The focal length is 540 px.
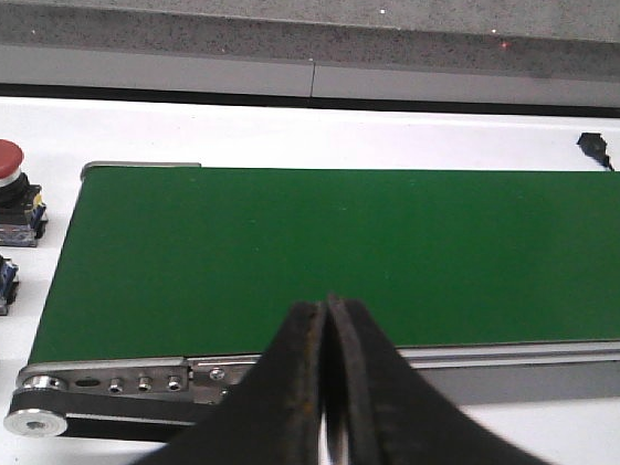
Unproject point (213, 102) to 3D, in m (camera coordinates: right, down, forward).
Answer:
(-0.099, -0.134, 0.559)

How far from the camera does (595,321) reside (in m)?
0.326

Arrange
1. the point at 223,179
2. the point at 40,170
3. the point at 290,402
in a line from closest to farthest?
the point at 290,402, the point at 223,179, the point at 40,170

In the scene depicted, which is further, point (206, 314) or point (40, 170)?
point (40, 170)

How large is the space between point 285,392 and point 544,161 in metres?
0.535

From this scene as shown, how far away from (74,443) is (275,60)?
36.8cm

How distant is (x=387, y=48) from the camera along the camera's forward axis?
1.719 feet

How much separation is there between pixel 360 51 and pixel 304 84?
0.068 m

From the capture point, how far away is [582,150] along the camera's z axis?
561 mm

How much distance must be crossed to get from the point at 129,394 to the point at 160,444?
52 mm

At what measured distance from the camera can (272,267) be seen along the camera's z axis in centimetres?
33.2

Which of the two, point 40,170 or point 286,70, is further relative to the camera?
point 286,70

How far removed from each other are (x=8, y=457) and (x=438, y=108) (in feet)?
1.605

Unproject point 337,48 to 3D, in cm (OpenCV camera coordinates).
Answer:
(2.7, -17.8, 52.0)

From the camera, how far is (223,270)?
0.328 meters

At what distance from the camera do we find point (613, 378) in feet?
1.256

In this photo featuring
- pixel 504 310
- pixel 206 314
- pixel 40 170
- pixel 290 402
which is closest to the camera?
pixel 290 402

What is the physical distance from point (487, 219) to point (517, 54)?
0.818ft

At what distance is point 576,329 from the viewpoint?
321 millimetres

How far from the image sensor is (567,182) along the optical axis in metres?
0.416

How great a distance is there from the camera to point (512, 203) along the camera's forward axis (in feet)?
1.292

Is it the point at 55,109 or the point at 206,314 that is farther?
the point at 55,109

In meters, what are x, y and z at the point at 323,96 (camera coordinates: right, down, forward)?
(0.014, -0.144, 0.573)
